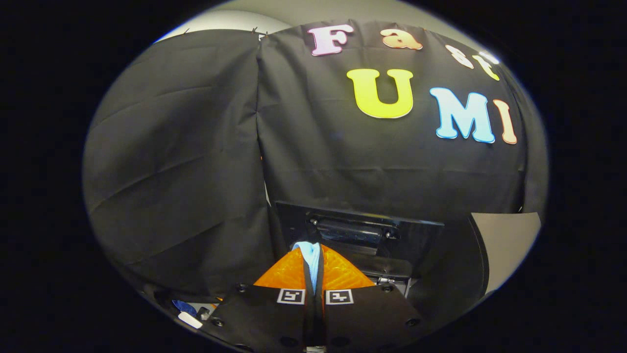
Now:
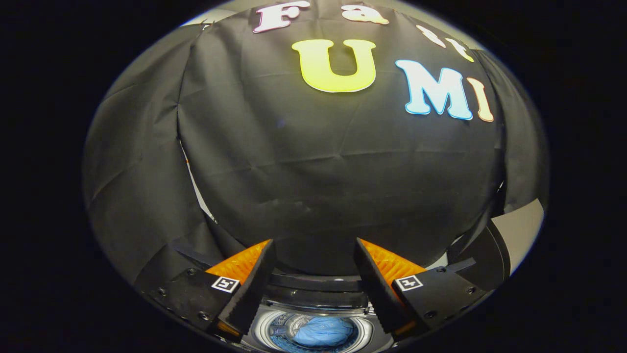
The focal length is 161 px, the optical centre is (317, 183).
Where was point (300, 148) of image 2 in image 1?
[352, 159]
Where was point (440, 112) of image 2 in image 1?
[465, 136]
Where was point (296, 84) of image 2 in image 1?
[351, 108]
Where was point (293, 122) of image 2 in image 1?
[348, 140]
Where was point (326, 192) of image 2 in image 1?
[368, 196]
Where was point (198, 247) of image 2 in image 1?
[253, 228]
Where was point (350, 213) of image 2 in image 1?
[384, 216]
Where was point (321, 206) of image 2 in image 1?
[362, 207]
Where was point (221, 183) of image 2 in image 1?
[287, 178]
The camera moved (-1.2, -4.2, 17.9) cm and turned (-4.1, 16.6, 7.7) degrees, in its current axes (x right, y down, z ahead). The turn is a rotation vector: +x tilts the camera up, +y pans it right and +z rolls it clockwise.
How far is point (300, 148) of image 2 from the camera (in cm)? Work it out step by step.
Match in image 1: (352, 159)
Lens distortion: small
With the camera's turn undone = (352, 159) rotated by (4.1, -16.6, -7.7) degrees = (301, 146)
Disparity in y = 146 - 148 = -2 px, too small to triangulate
Depth ~ 55.2 cm
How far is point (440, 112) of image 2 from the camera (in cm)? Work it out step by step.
Match in image 1: (465, 136)
Lens distortion: too large to triangulate
Depth ~ 45.8 cm
